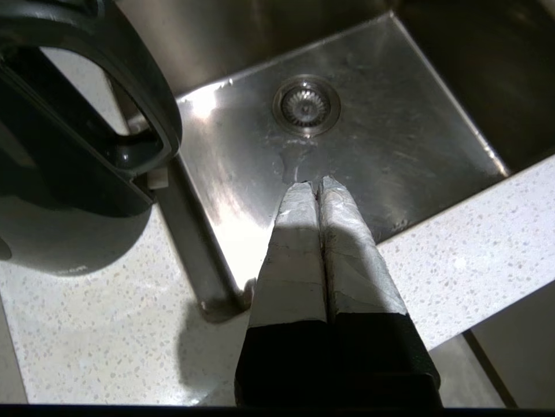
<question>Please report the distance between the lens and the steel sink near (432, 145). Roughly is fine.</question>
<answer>Somewhere near 24 inches.</answer>
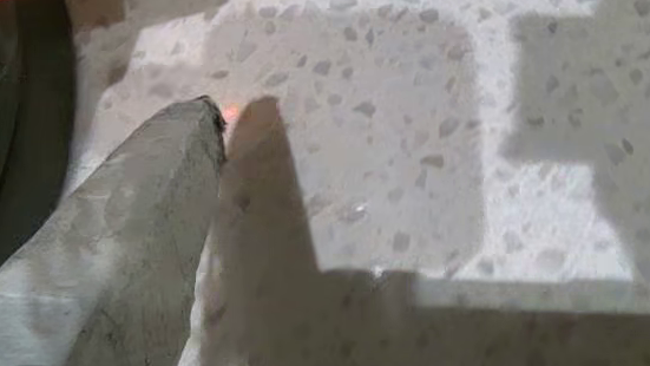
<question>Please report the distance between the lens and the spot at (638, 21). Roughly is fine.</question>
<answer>Somewhere near 5 inches.</answer>
